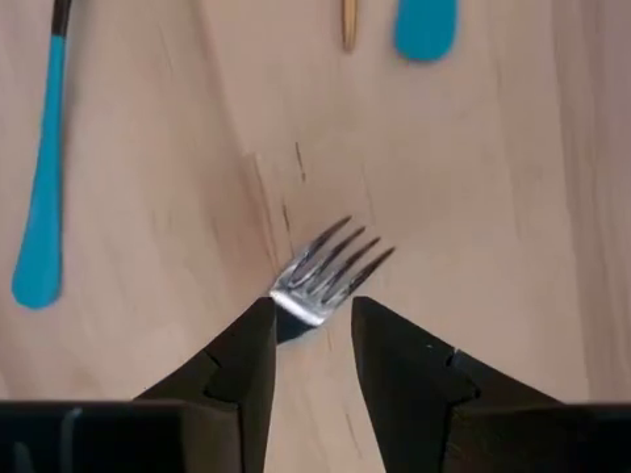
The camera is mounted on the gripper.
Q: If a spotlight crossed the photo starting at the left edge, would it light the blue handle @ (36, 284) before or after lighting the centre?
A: before
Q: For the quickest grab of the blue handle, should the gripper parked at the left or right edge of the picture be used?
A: left
